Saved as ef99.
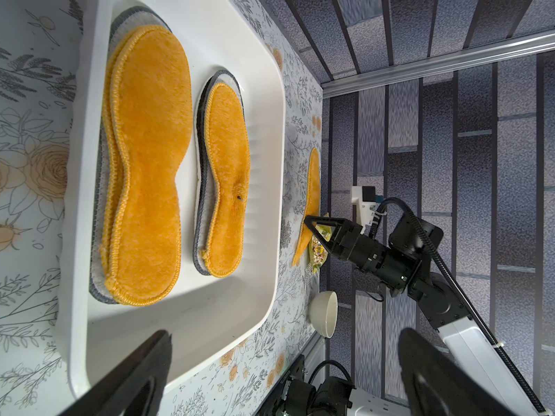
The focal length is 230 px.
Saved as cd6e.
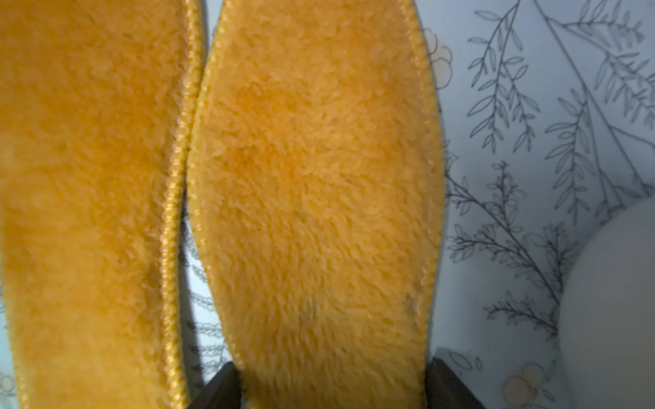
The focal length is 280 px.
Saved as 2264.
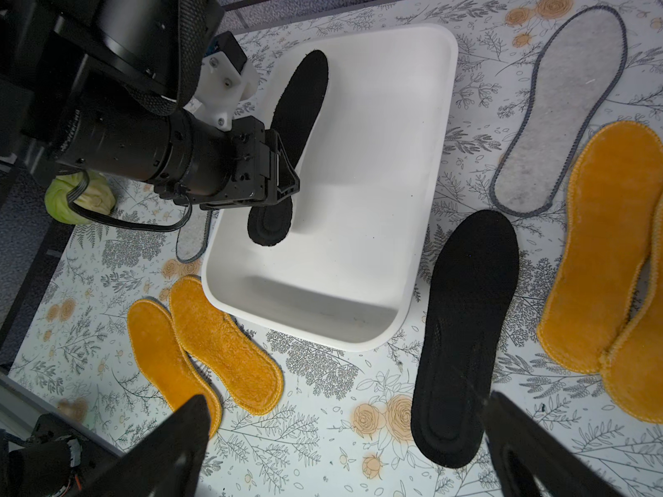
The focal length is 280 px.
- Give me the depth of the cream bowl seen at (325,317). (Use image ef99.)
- About 62.0 cm
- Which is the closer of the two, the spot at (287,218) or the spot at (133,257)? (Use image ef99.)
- The spot at (133,257)
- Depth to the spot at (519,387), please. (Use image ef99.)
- About 31.9 cm
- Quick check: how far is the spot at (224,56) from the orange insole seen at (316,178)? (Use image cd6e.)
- About 4.6 cm
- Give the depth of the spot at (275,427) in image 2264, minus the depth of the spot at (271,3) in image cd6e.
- 22.9 cm
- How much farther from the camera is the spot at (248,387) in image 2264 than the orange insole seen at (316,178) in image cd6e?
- 24.6 cm
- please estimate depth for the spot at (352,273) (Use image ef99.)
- About 77.2 cm
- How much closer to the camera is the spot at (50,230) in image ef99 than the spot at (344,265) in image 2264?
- 16.3 cm
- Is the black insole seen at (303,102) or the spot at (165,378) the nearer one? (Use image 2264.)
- The black insole seen at (303,102)
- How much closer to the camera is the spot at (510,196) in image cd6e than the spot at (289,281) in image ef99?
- 45.2 cm
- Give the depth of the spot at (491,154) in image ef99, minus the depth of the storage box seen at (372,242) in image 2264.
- 25.3 cm
